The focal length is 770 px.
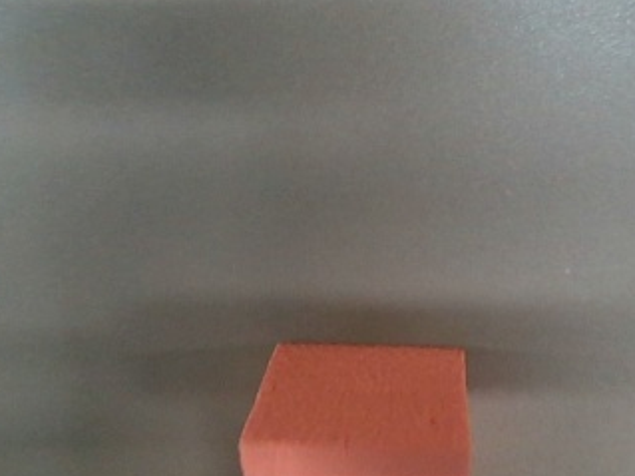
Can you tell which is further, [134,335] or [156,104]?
[134,335]

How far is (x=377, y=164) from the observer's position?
0.765 ft

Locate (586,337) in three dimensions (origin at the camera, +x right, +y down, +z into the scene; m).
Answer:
(0.086, 0.032, 0.238)

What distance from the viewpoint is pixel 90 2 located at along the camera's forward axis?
0.765 feet

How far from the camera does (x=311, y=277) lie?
0.809 feet

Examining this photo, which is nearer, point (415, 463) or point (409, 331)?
point (415, 463)

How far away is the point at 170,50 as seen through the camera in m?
0.233

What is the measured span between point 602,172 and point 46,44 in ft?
0.560

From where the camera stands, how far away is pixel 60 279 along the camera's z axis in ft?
0.853

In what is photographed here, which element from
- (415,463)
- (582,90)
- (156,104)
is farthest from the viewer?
(156,104)

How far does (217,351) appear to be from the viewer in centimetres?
25.9

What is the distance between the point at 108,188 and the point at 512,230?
0.416 ft

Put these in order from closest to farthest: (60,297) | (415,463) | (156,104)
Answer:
(415,463) < (156,104) < (60,297)

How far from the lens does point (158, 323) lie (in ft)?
0.852

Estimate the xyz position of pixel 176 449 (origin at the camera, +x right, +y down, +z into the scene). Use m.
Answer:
(-0.048, 0.073, 0.272)

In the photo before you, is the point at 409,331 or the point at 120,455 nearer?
the point at 409,331

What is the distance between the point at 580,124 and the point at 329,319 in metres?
0.099

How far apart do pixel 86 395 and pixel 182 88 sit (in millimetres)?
111

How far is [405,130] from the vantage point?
22.9 centimetres

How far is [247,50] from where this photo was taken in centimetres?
23.0

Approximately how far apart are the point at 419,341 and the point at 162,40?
0.122 m

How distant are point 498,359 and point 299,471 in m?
0.082

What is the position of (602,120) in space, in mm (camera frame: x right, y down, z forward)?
(84, -35, 219)
